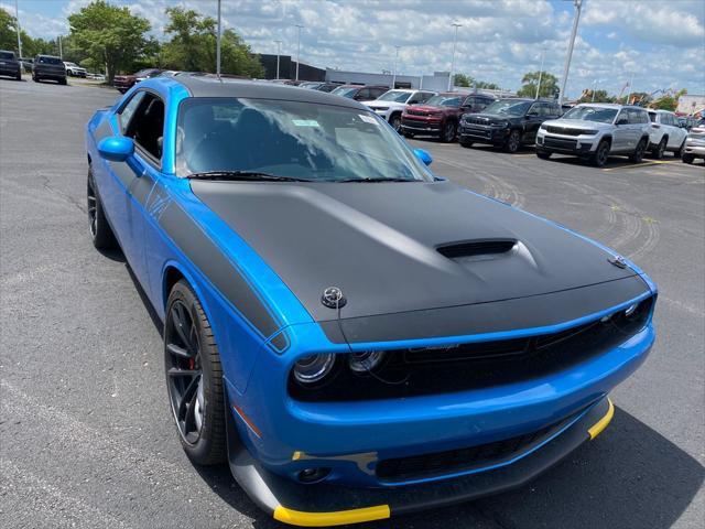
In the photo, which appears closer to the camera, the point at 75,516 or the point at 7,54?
the point at 75,516

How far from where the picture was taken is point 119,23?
49688mm

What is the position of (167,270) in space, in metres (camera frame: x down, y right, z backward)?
(0.03, -0.85, -2.62)

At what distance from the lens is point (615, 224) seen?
8.27 m

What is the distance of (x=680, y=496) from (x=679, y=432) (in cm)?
59

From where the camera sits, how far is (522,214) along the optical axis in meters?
3.13

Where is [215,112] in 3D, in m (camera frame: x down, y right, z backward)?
(-0.88, -0.79, -3.28)

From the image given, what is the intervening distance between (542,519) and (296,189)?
1848mm

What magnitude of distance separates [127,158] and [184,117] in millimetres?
494

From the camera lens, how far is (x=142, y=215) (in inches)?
121

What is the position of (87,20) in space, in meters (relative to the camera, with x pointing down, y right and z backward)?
(-22.98, -24.95, -53.41)

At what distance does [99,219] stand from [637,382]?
4256 mm

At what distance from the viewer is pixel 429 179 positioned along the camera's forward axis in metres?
3.64

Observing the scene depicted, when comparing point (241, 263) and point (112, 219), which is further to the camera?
point (112, 219)

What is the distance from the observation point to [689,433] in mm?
3023

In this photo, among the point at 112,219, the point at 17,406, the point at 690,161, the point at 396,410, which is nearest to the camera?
the point at 396,410

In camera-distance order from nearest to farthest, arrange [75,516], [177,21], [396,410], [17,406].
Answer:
[396,410]
[75,516]
[17,406]
[177,21]

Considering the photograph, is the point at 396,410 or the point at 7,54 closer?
the point at 396,410

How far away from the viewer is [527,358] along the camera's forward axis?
2.07m

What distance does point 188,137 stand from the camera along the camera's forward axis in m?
3.12

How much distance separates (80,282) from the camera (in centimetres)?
432

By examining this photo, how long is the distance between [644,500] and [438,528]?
971 mm

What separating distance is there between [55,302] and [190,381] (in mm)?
2016
